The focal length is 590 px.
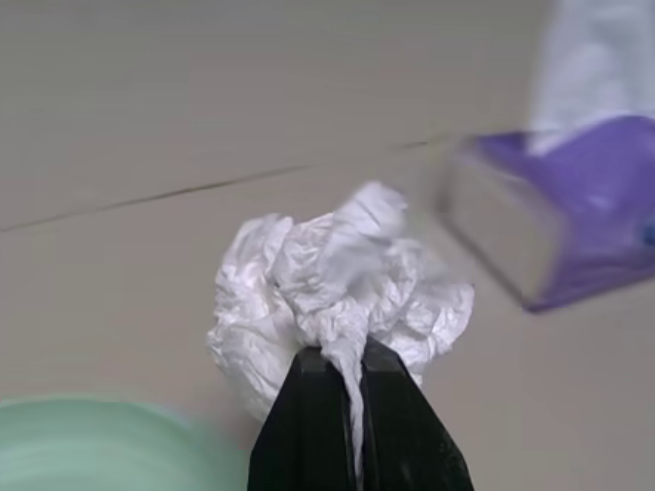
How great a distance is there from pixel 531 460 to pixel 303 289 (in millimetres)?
172

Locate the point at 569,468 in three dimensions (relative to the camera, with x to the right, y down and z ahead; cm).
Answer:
(10.1, 9.3, 24.3)

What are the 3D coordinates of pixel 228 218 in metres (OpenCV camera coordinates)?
(-0.063, -0.017, 0.370)

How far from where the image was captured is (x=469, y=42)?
24.10 inches

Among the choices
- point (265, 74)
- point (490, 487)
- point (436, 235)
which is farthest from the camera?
point (265, 74)

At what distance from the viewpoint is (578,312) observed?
0.315 meters

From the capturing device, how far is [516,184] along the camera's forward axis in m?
0.319

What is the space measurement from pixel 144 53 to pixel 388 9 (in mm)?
282

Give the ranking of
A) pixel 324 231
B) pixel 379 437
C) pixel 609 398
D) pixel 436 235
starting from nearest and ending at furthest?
pixel 379 437
pixel 324 231
pixel 609 398
pixel 436 235

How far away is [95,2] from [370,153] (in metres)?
0.473

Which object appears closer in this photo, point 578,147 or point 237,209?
point 578,147

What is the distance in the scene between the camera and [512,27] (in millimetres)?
645

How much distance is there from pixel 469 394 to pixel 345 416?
0.642 feet

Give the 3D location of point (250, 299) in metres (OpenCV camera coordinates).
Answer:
(-0.018, 0.013, 0.134)

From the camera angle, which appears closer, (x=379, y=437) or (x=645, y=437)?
(x=379, y=437)

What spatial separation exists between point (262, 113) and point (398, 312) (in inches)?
15.10

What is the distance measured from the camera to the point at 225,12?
674mm

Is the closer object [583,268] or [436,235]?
[583,268]

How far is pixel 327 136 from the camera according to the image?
0.456 metres

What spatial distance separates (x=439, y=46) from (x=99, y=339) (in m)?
0.459

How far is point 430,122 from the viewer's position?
1.563 ft

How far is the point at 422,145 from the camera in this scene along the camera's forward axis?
0.445 meters

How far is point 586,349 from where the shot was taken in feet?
0.967
